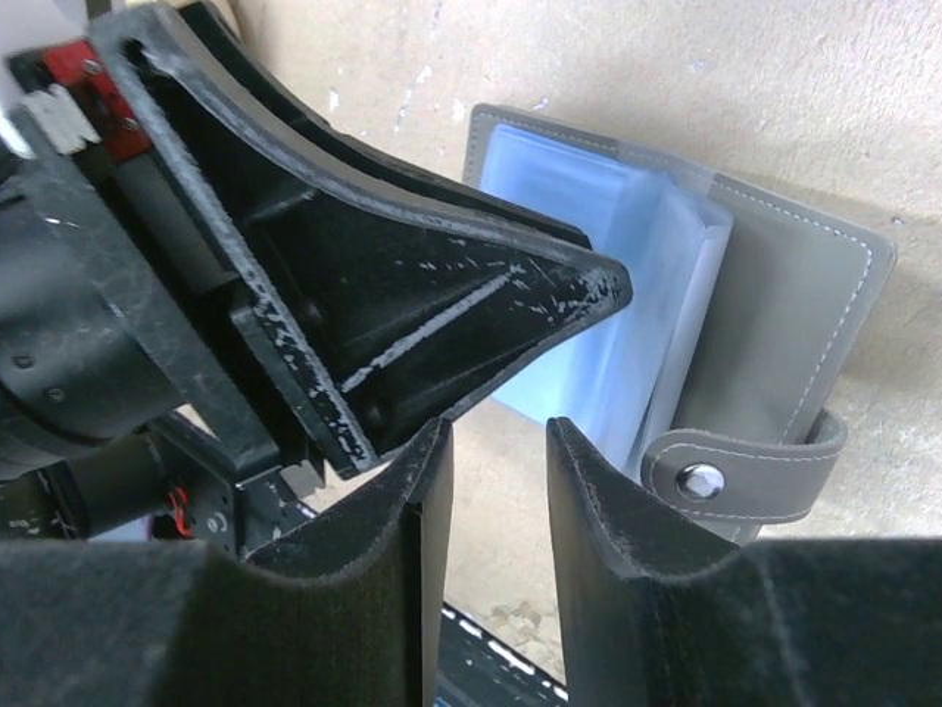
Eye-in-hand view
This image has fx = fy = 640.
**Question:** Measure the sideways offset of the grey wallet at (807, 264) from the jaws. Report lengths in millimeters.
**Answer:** right by 74

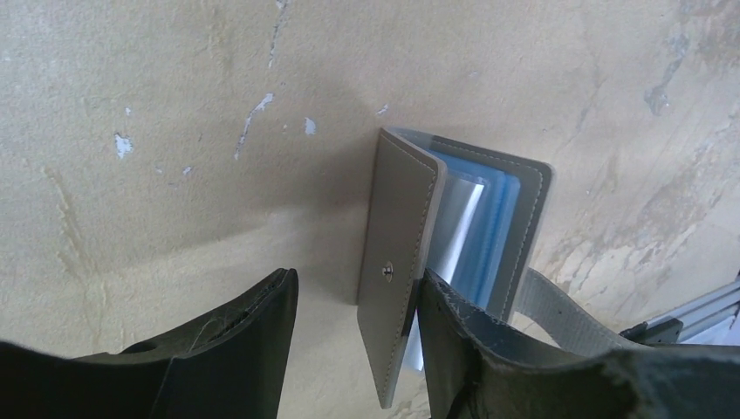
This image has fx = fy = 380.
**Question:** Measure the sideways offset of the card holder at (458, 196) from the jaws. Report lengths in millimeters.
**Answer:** right by 41

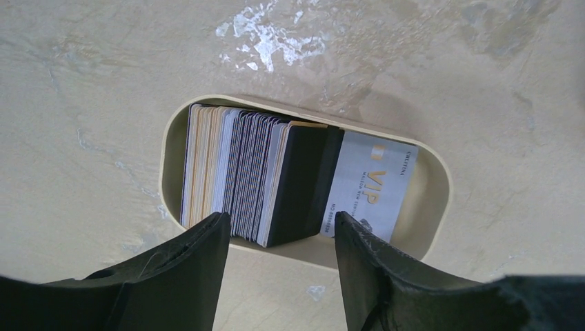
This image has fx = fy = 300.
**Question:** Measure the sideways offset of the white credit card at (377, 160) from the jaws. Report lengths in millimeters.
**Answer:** right by 67

